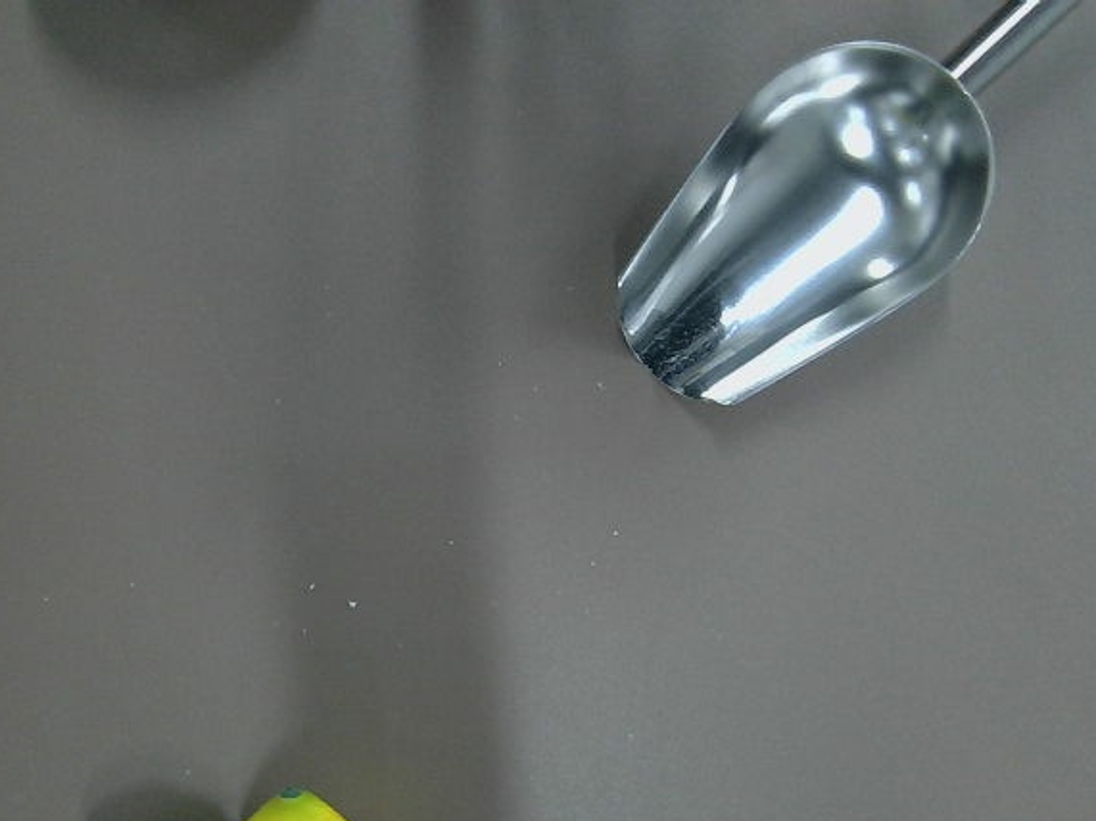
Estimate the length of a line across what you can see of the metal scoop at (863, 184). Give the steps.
Physical span ≈ 9.7 cm
Edge pixels: (765, 86), (947, 268)
Span in the image = √((947 − 765)² + (268 − 86)²) = 257 px
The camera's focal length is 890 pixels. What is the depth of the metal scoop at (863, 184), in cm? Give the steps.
Distance from the camera = focal length × physical span ÷ span in the image = 890 × 9.7 ÷ 257 = 33.6 cm
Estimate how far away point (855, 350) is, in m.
0.364
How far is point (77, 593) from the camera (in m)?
0.398
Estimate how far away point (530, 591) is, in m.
0.378
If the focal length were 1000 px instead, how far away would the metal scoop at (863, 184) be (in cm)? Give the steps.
Distance from the camera = focal length × physical span ÷ span in the image = 1000 × 9.7 ÷ 257 = 37.7 cm
